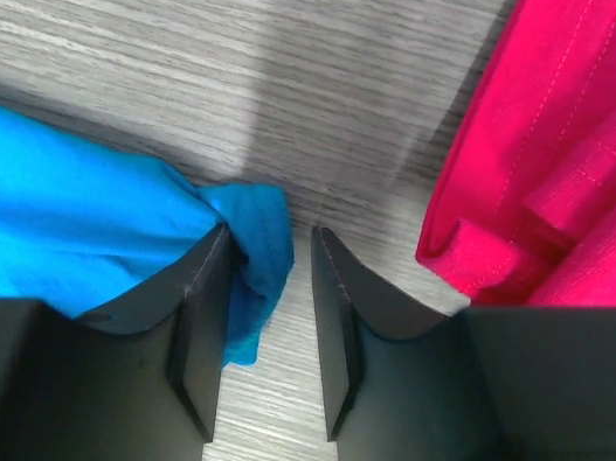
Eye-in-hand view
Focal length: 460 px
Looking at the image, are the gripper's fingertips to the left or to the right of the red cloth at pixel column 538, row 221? Left
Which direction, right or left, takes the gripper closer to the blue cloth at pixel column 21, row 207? Left
